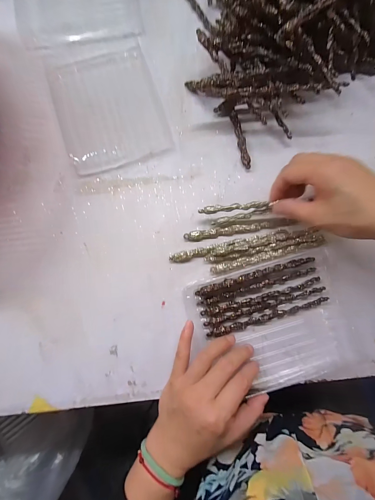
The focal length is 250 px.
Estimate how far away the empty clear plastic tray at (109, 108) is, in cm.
36.3
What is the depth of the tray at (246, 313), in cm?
30.4
